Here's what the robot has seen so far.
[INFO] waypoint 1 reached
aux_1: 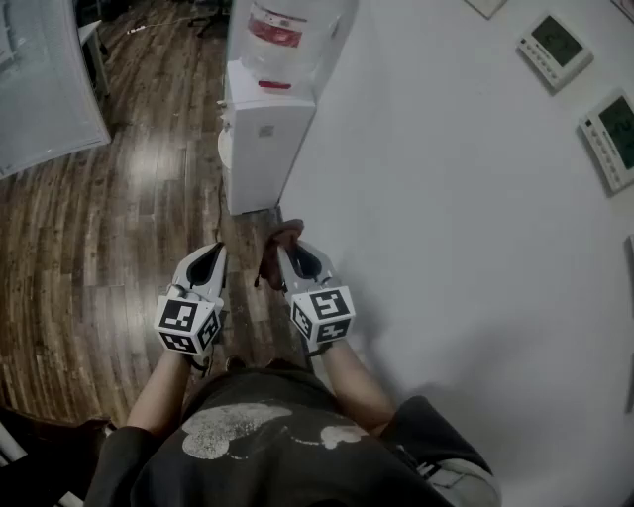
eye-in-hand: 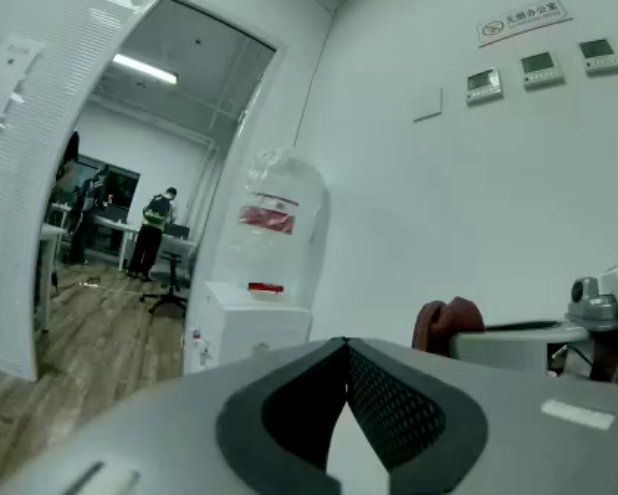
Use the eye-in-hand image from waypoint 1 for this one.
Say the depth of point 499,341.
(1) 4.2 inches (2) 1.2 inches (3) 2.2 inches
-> 1
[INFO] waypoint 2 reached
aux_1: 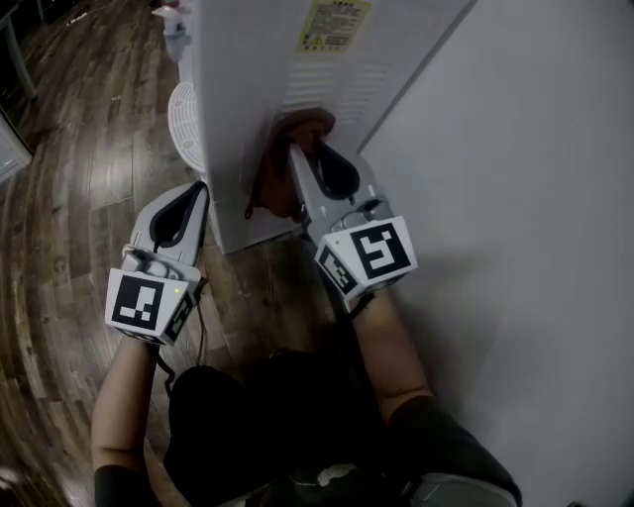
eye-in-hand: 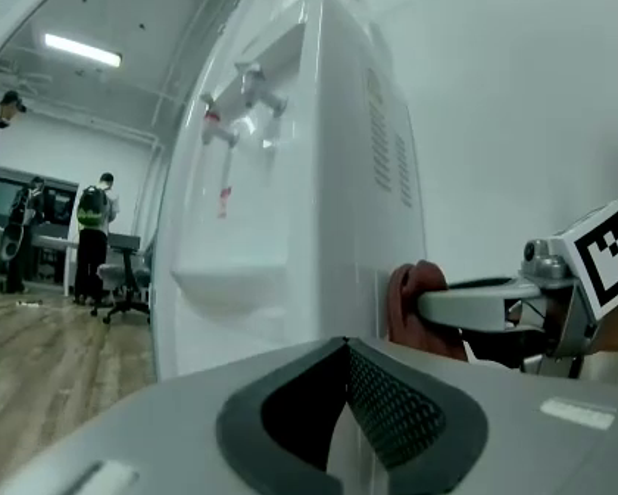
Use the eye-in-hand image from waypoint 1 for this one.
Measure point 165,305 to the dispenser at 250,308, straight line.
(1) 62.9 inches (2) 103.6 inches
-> 2
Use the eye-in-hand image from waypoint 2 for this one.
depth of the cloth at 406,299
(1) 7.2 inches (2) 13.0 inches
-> 1
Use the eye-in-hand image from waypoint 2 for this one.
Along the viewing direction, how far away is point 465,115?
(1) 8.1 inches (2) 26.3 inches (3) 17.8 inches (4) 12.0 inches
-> 4
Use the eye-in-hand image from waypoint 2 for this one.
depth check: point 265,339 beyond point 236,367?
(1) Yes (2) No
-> 1
